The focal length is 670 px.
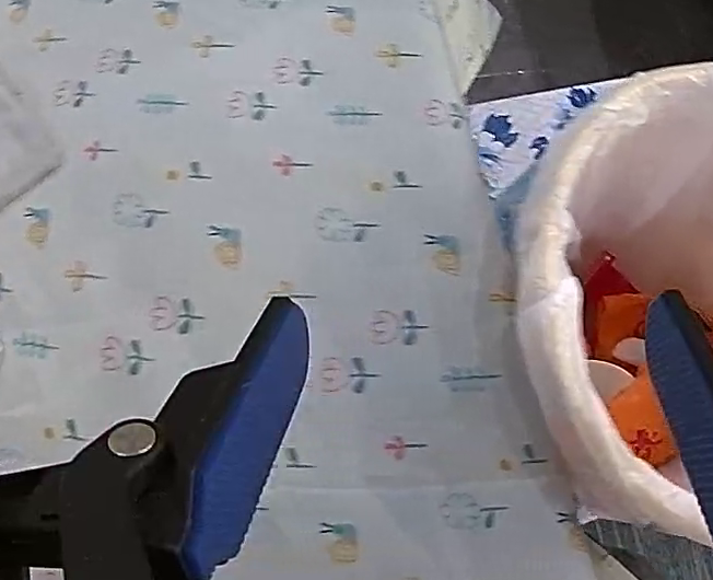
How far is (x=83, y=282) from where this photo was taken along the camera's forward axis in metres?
0.295

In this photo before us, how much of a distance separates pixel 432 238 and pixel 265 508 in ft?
0.461

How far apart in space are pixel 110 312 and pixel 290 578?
0.136 metres

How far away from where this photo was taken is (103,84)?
1.058 ft

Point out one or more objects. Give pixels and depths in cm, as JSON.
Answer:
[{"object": "trash bin", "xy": [548, 248], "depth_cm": 27.0}, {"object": "table", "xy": [207, 117], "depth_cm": 31.8}]

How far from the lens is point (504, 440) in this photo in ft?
0.912

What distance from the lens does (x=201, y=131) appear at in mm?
316

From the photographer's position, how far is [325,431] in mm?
279

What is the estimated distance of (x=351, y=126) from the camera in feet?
1.044

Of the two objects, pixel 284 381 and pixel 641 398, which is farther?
pixel 641 398

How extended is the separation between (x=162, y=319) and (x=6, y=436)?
0.096m

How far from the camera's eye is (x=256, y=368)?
10.8 cm

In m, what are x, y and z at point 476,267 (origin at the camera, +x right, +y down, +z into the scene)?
(0.053, -0.010, 0.299)

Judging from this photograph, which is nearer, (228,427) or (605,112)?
(228,427)

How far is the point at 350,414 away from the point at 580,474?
0.099 metres

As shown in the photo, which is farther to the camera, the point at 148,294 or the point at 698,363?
the point at 148,294

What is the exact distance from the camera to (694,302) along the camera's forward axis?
0.461m

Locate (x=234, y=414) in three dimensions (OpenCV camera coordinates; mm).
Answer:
(-18, 19, 98)
